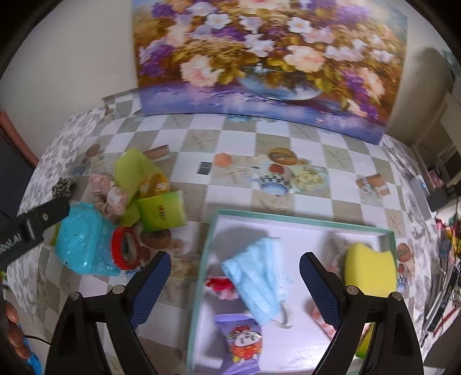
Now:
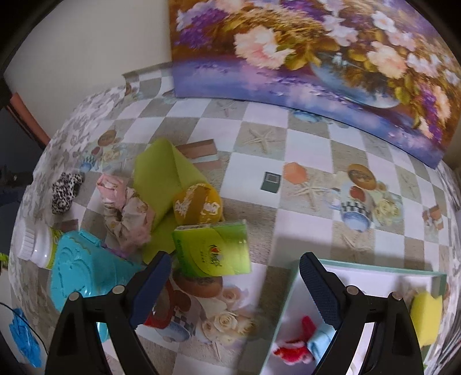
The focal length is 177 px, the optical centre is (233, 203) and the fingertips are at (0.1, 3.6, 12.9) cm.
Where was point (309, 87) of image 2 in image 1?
[238, 95]
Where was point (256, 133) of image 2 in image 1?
[197, 136]
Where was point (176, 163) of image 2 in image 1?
[142, 163]
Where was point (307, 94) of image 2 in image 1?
[238, 101]
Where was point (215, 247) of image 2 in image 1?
[161, 206]
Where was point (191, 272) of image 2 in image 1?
[149, 227]
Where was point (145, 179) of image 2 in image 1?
[122, 175]
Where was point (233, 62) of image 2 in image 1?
[181, 85]
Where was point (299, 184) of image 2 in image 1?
[225, 167]
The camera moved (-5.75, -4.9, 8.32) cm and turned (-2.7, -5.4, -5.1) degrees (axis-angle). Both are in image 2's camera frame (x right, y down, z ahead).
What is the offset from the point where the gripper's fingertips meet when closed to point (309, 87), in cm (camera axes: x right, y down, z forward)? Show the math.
Match in image 1: (238, 95)
Lens distortion: too large to triangulate
Estimated depth ≈ 21.0 cm
Right of the camera ≈ 11.5 cm
Down from the camera ≈ -17.6 cm
Offset = (right, down, depth) − fingertips = (11.5, -17.6, 21.0) − (0.1, 3.6, 12.9) = (11.4, -21.2, 8.1) cm
Between the fingers? no
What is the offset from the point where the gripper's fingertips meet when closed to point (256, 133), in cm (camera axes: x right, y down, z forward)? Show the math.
Match in image 1: (197, 136)
Lens distortion: too large to triangulate
Estimated depth ≈ 22.9 cm
Right of the camera ≈ 3.2 cm
Down from the camera ≈ -9.6 cm
Offset = (right, down, depth) − fingertips = (3.2, -9.6, 22.9) − (0.1, 3.6, 12.9) = (3.1, -13.2, 10.0) cm
Between the fingers? no
